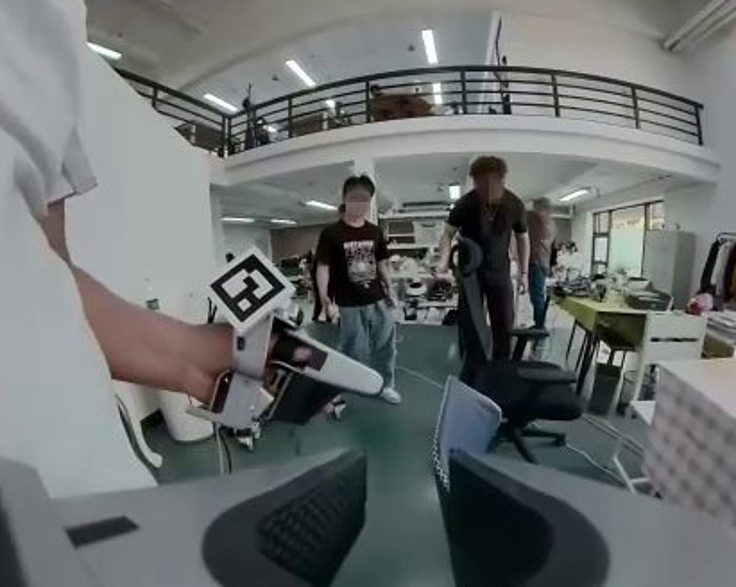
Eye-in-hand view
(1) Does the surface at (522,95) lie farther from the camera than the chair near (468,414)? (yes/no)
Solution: yes
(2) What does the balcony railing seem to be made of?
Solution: The balcony railing seems to be made of dark metal.
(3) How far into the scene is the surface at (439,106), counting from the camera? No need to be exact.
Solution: 3.5 metres
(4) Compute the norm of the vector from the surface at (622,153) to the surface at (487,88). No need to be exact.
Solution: 2.0 metres
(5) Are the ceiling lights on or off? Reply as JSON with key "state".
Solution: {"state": "on"}
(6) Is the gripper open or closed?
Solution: The gripper is open, with a gap between its two jaws.
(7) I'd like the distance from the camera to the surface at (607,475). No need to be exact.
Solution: 0.9 metres
